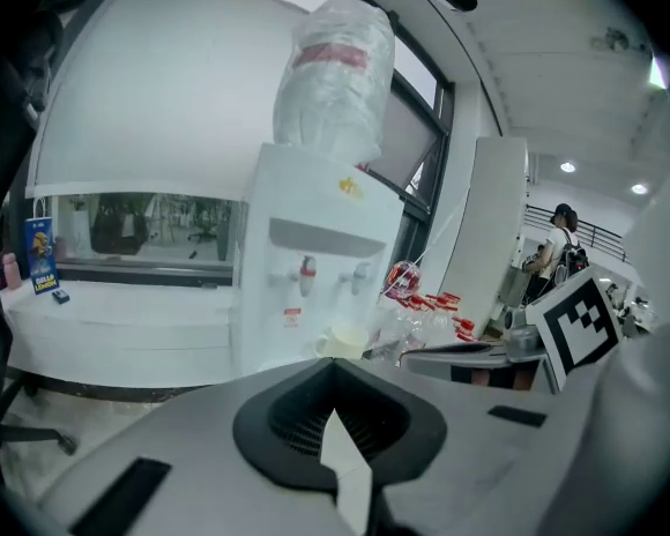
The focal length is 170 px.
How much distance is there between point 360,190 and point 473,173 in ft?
4.76

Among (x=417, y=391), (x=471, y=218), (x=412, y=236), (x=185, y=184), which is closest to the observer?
(x=417, y=391)

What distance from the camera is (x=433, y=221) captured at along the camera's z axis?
4.454ft

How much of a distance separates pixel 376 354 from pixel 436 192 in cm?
137.8

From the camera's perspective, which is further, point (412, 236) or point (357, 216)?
point (412, 236)

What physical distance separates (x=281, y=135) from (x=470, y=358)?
463 mm

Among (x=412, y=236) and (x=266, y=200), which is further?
(x=412, y=236)

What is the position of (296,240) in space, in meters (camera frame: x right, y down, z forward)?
(-0.063, -0.044, 0.277)

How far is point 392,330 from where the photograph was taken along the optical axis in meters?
0.97

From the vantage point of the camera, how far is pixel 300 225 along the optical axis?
9.94 inches

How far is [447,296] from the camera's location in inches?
40.75

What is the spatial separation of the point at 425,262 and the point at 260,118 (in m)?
1.45

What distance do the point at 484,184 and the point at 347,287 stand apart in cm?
143.3

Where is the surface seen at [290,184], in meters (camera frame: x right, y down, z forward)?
(-0.060, -0.113, 0.220)

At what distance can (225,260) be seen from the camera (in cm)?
78.6

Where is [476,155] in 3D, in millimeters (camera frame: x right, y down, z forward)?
(1128, -910, 1037)

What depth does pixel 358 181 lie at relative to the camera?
271mm

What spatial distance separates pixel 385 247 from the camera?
366mm

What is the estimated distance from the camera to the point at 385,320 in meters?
0.96

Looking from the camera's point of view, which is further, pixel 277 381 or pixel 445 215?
pixel 445 215

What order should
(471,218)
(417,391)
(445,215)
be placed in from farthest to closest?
(445,215) > (471,218) > (417,391)

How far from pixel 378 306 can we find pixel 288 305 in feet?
2.45

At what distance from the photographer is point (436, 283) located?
1292 mm
